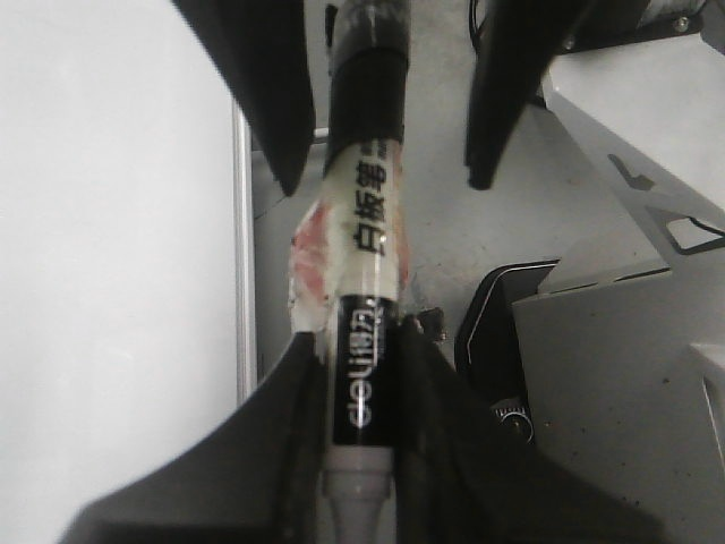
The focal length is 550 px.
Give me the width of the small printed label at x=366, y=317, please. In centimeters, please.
1.1
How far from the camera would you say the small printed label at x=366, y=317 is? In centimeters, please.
11.2
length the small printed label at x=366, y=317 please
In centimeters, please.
2.8
